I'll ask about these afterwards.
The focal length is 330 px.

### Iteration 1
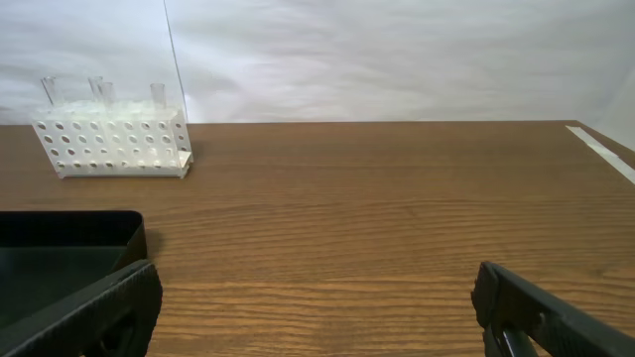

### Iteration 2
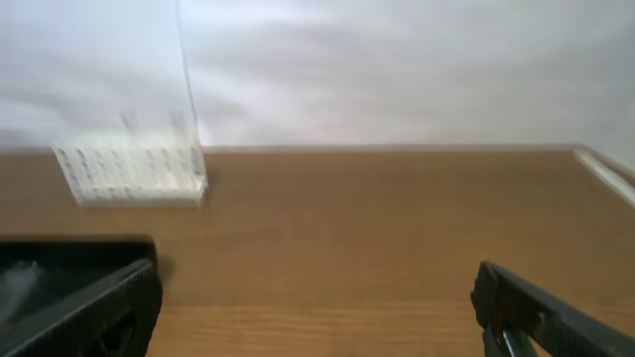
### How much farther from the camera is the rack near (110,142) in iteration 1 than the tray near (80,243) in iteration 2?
0.094 meters

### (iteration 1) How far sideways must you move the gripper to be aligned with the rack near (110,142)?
Left 0.292 meters

